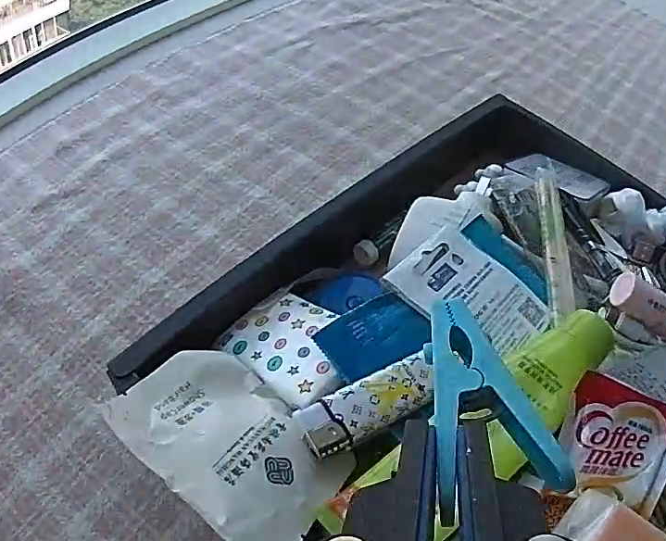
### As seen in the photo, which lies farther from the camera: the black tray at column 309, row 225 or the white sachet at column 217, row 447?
The black tray lies farther out.

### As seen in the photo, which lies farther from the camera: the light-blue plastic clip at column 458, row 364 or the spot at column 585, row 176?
The spot at column 585, row 176 lies farther out.

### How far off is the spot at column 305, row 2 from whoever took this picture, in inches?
Approximately 23.5 inches.

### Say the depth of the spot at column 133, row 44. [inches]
Its depth is about 19.3 inches.

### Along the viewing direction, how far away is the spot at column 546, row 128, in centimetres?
That's 40.2 centimetres.

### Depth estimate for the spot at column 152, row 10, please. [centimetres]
51.9 centimetres or so.

